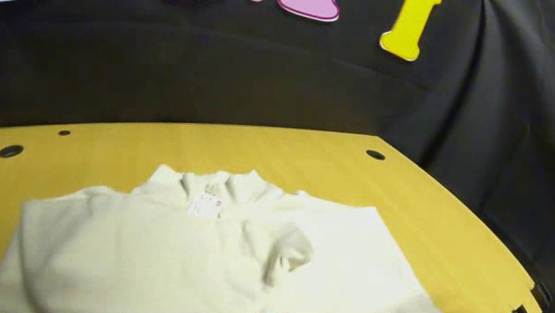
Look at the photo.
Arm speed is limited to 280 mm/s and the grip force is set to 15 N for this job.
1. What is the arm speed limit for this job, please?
280 mm/s
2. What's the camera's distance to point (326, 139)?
738 millimetres.
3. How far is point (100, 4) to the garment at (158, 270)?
486 millimetres.
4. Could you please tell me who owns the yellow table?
I can't tell who owns the table from this photo.
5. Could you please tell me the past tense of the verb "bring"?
Brought
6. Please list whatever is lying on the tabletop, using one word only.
Garment
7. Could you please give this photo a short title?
White garment on a yellow table
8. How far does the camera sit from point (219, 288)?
230 millimetres.
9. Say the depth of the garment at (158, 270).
212 millimetres.
